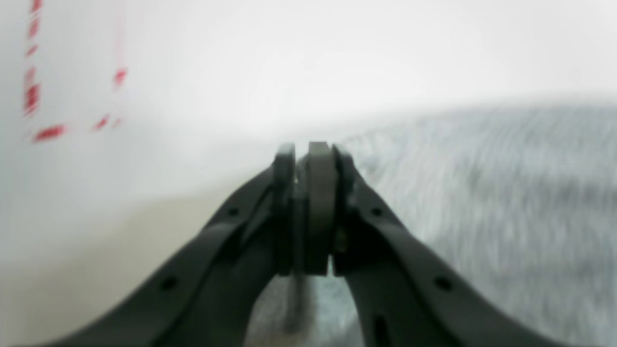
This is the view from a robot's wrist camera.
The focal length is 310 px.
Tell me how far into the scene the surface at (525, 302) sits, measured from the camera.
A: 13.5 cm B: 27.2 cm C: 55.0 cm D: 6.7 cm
A: 13.5 cm
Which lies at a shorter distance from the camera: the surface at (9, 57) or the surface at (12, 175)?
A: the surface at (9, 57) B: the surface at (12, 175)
B: the surface at (12, 175)
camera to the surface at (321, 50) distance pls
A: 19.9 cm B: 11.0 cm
A: 19.9 cm
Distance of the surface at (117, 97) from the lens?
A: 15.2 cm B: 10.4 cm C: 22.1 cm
C: 22.1 cm
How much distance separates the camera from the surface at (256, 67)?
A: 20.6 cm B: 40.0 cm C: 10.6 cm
A: 20.6 cm
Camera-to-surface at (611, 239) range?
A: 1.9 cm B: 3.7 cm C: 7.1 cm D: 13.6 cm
D: 13.6 cm
